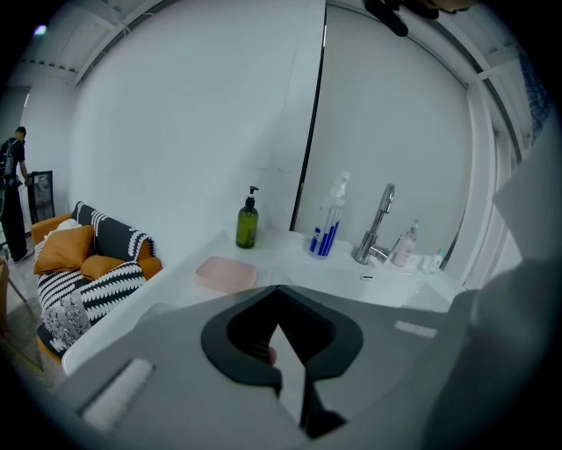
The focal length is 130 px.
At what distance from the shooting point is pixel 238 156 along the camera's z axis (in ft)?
1.328

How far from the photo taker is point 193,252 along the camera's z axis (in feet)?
0.883

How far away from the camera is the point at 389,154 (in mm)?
502

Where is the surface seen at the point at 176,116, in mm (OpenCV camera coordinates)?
(-411, -435, 374)

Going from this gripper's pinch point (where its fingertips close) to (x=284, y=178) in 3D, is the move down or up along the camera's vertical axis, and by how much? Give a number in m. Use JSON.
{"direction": "up", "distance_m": 0.195}

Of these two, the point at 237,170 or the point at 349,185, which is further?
the point at 349,185

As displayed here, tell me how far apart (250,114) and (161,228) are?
61.4 cm

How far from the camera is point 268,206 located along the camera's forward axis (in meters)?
0.442

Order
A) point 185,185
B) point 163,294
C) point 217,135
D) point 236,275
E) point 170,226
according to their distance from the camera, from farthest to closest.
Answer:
point 170,226
point 185,185
point 217,135
point 236,275
point 163,294

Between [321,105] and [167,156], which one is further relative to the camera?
[321,105]

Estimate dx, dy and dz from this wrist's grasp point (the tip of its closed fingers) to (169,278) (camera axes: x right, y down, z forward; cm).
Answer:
(-19.9, 4.6, 7.7)

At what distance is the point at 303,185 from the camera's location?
1.880 ft

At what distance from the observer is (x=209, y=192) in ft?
1.454

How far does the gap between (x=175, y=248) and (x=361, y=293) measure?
736 millimetres

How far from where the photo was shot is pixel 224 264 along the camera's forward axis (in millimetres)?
282

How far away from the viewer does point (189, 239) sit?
50.3cm

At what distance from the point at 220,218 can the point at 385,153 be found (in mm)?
808

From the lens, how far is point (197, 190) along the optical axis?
1.459ft

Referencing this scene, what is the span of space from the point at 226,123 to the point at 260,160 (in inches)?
7.27

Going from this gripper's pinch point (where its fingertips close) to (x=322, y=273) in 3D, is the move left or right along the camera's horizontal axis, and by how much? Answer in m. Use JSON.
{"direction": "right", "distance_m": 0.113}

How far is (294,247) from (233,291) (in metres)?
0.256

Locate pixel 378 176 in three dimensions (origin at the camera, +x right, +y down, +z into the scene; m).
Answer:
(0.493, -0.226, 0.534)

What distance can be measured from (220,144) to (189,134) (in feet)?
0.504

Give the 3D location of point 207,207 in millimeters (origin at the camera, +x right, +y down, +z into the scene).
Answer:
(-260, -55, 459)

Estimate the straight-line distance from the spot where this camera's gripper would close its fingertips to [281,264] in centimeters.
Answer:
24.4

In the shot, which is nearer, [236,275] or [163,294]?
[163,294]

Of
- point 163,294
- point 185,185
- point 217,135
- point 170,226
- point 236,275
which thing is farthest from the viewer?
point 170,226
